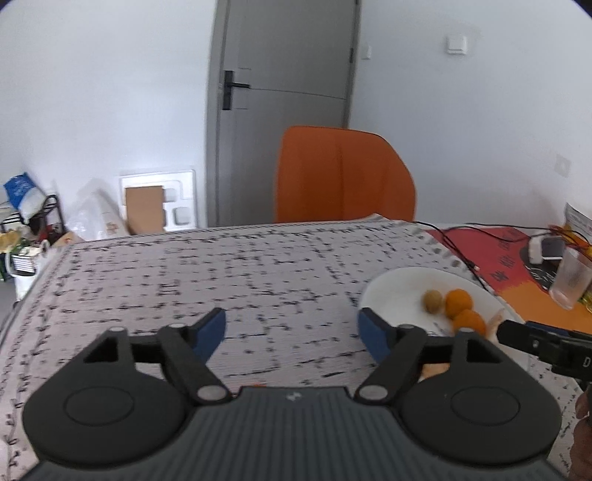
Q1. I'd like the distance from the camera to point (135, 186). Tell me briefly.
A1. Approximately 139.7 centimeters.

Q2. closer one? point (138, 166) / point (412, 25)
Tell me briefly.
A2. Point (412, 25) is in front.

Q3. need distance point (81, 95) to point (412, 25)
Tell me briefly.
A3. ~180.9 centimeters

